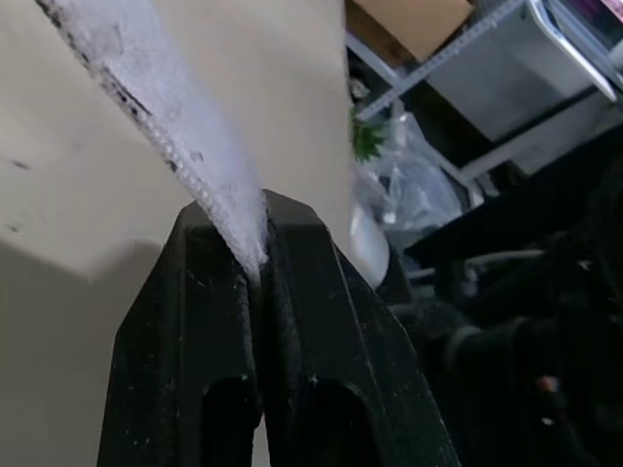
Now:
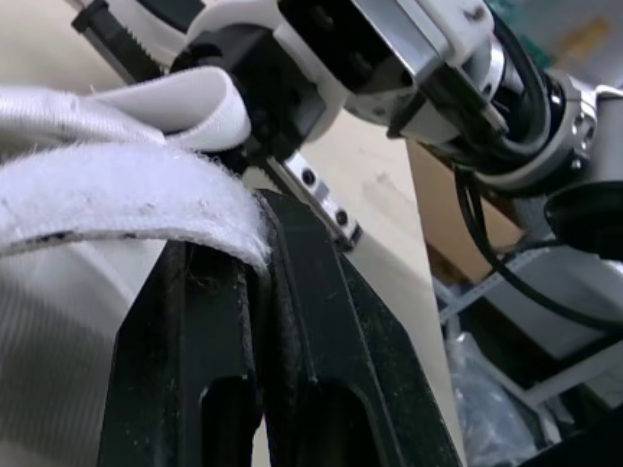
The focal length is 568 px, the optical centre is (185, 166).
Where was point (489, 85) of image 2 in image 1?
out of view
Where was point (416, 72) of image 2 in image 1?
out of view
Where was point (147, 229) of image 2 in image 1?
moved
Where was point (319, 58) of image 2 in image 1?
out of view
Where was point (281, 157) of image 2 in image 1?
out of view
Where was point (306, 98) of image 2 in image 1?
out of view
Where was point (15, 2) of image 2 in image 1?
out of view
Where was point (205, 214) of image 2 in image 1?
moved
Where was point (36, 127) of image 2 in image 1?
out of view
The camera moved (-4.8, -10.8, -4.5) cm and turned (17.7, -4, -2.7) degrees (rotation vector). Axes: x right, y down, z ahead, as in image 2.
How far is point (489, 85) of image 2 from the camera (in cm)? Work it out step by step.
Match in image 1: out of view, so can't triangulate
Depth ≈ 24.1 cm
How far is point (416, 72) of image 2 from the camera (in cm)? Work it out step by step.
Match in image 1: out of view, so can't triangulate
Depth ≈ 15.5 cm
